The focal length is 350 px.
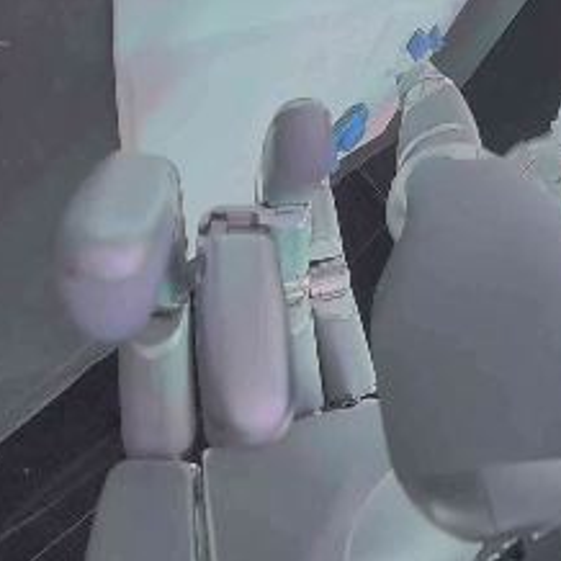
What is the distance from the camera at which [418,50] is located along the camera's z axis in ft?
0.94

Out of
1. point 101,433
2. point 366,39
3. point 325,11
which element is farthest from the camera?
point 101,433

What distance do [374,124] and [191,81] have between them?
1.121 feet

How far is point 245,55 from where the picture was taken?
189mm

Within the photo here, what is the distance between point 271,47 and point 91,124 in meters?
0.11

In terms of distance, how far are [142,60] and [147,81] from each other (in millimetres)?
12

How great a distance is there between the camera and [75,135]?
15.6 cm

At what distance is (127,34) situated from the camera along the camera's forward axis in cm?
13.0

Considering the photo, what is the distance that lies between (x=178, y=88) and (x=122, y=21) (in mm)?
55

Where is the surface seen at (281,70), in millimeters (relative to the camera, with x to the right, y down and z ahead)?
(-3, -114, 223)

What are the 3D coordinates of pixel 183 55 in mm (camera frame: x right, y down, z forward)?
(-53, -87, 160)

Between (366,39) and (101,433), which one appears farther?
(101,433)

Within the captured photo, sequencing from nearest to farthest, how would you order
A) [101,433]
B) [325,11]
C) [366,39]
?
[325,11] → [366,39] → [101,433]

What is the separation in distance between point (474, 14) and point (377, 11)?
0.28 meters

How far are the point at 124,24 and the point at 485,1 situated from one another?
1.576ft

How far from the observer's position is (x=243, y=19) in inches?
6.47

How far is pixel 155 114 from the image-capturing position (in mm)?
181

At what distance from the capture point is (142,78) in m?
0.15

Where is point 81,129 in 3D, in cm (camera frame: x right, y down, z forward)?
(-10.1, -5.3, 15.6)

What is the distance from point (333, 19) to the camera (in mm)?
209

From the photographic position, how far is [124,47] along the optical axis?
0.13 m
